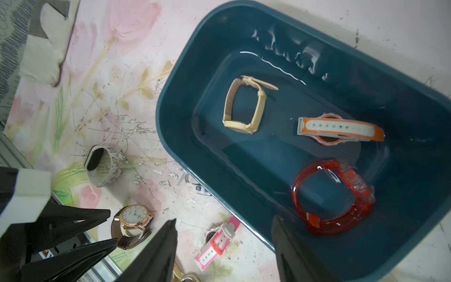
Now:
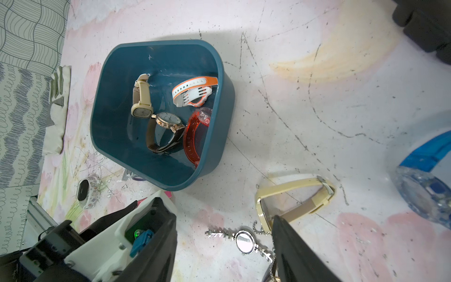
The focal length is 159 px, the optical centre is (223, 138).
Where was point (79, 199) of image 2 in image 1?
[88, 168]
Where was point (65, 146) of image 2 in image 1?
[63, 80]
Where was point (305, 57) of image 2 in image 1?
out of view
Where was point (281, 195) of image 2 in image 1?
out of view
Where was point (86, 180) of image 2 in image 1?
[104, 150]
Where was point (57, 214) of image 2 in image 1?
[41, 164]
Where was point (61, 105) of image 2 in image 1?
[64, 14]
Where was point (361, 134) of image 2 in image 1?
out of view
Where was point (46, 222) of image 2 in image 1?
[21, 167]
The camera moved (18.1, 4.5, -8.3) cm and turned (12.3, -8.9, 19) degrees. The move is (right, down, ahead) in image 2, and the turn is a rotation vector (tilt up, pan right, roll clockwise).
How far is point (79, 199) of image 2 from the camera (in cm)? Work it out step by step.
Same point in image 1: (88, 168)
Lens distortion: small
Corrected for the turn = (88, 168) rotated by (-12.3, 8.9, -19) degrees = (137, 238)
Disparity in x = 137 - 79 = 58 px
Pixels from centre = 137 - 223 = -86 px
Depth = (focal length × move right - pixels from centre × move ahead) / disparity = (159 × 18.1 - (-86) × (-8.3)) / 58 = (2877.9 - 713.8) / 58 = 2164.1 / 58 = 37.3 cm
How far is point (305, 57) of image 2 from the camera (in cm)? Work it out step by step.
Same point in image 1: out of view, so can't triangulate
Estimated depth ≈ 18.5 cm
